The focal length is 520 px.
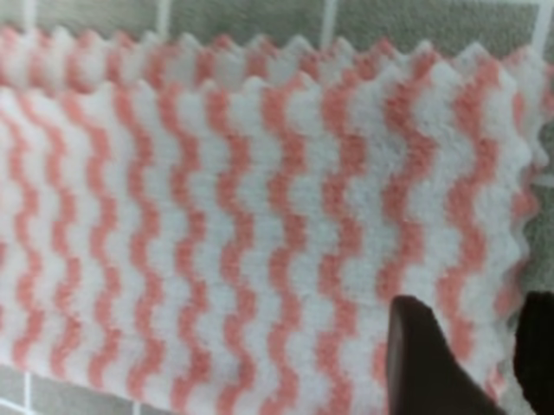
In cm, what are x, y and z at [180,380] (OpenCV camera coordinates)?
(-2.8, 5.0, 16.7)

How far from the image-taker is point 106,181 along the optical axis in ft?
0.536

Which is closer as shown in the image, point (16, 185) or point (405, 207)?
point (405, 207)

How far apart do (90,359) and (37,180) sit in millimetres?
62

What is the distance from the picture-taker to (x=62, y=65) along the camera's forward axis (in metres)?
0.162

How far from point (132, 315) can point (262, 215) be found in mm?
58

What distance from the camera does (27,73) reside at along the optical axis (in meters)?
0.167

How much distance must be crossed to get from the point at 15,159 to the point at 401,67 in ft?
0.410

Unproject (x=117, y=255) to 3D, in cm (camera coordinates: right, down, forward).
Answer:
(-4.8, 1.0, 16.7)

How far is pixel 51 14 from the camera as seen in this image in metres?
0.160

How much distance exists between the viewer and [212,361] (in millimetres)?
162

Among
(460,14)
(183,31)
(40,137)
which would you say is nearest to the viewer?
(460,14)

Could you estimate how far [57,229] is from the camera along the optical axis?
0.173m

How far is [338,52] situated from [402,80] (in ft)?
0.058

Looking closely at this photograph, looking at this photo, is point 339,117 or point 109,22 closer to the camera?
point 339,117

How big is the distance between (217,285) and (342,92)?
6.7 centimetres

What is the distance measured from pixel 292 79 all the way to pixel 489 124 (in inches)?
1.94

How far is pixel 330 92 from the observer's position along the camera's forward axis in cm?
13.3

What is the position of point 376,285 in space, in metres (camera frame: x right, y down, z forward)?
(0.028, 0.016, 0.137)

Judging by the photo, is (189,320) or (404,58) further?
(189,320)

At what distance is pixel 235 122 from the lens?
145 mm

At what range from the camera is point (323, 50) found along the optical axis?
133 mm

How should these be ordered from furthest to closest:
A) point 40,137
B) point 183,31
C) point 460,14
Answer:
1. point 40,137
2. point 183,31
3. point 460,14
